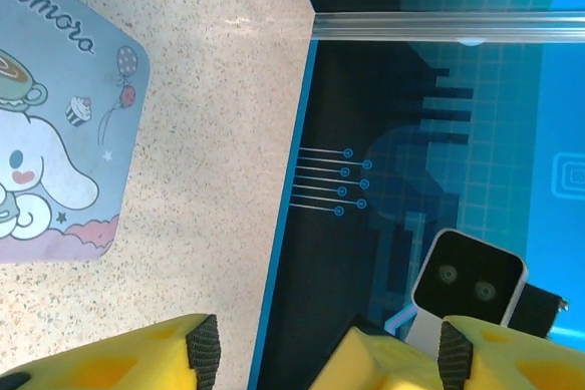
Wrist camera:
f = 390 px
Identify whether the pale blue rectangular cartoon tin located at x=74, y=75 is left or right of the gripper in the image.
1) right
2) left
2) left
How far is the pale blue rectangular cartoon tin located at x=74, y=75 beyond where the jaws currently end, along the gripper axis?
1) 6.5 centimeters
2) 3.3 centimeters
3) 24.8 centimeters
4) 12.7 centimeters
4) 12.7 centimeters
